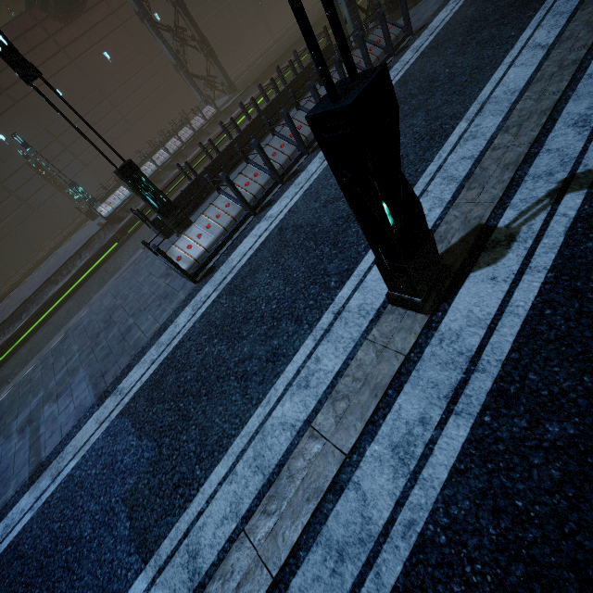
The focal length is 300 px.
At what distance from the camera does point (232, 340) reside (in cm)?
515

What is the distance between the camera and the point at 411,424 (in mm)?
2938

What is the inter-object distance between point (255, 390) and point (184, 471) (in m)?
1.39

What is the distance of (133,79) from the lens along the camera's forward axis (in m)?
28.9

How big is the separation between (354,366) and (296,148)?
689cm

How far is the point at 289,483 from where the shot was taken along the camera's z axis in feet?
10.5

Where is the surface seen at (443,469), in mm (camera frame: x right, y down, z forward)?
(1289, 1516, 2602)

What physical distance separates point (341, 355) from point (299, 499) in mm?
1651

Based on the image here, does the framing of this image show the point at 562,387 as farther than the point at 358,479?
No

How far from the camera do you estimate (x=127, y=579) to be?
350cm

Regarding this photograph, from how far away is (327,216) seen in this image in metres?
5.95

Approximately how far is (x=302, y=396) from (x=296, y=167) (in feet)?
21.3

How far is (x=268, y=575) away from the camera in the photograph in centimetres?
278

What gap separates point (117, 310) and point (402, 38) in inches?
491

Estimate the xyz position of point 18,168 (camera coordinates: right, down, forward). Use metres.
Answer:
(-23.73, -10.98, 25.36)

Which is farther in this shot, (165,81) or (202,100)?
(165,81)

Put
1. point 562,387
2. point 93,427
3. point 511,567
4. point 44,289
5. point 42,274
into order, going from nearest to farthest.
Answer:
1. point 511,567
2. point 562,387
3. point 93,427
4. point 44,289
5. point 42,274

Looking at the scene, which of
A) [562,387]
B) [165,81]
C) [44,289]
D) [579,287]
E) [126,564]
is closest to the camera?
[562,387]

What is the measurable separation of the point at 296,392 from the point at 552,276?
10.3 feet

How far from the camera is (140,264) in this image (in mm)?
10094

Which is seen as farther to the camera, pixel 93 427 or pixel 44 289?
pixel 44 289

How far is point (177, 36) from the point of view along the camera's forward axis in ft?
63.4

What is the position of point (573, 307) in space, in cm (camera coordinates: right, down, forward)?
(264, 10, 283)
